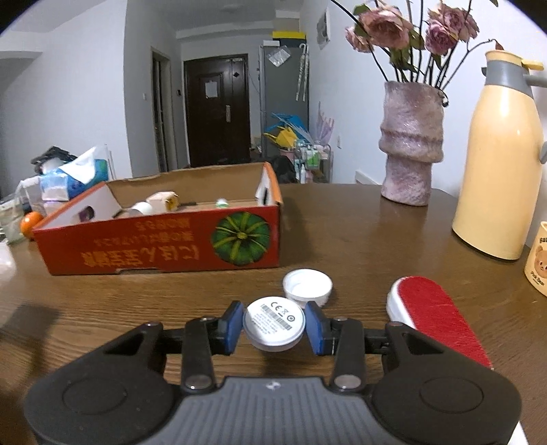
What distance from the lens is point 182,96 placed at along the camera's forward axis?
12.401 ft

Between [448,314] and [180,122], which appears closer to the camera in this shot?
[448,314]

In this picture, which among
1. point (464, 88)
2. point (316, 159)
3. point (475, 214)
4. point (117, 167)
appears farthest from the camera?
point (117, 167)

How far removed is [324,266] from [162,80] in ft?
13.994

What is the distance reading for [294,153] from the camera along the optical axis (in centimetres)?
207.2

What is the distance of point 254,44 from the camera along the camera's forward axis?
11.222 ft

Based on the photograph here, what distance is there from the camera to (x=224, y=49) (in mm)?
3424

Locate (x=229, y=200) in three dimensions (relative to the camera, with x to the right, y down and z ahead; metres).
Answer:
(-0.083, -0.086, 0.456)

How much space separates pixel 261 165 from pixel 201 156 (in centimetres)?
447.5

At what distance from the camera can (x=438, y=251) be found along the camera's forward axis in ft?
0.974

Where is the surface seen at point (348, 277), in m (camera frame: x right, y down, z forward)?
(0.076, 0.031, 0.255)

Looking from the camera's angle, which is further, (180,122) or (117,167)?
(180,122)

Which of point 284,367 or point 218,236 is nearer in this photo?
point 284,367

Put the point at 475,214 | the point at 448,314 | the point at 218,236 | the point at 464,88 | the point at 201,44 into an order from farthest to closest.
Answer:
the point at 201,44 → the point at 464,88 → the point at 475,214 → the point at 218,236 → the point at 448,314

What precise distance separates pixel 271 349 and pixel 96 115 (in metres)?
3.057

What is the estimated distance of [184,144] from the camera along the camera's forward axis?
4.150 m

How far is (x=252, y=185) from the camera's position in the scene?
1.465ft

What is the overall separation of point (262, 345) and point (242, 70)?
480.4 cm

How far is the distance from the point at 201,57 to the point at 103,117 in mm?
2519

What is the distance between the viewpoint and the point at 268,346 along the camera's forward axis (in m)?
0.116

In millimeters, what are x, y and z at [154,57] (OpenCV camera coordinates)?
(-1702, -2686, 2557)

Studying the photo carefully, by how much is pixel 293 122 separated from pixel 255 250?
7.897 feet

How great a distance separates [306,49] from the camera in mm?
2234
